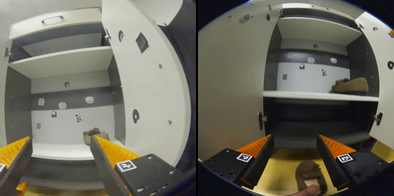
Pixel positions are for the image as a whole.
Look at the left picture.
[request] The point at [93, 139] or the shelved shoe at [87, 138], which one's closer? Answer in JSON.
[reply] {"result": "point at [93, 139]"}
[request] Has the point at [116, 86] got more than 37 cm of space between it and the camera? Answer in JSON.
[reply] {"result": true}
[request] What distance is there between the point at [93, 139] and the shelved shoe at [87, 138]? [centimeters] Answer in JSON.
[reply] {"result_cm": 37}
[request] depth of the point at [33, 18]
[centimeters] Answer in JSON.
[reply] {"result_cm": 39}
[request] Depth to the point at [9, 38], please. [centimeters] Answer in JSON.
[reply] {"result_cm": 36}
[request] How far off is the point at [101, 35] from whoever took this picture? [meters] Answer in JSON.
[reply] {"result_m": 0.52}
